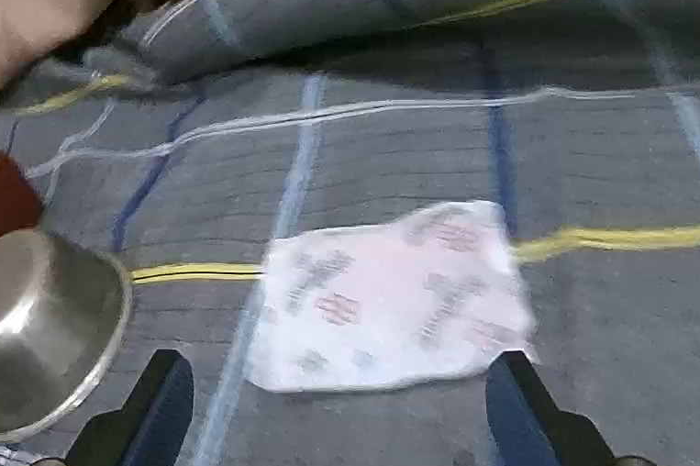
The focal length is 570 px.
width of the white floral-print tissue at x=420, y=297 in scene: 10.2 centimeters.
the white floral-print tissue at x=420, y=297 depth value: 20.4 centimeters.
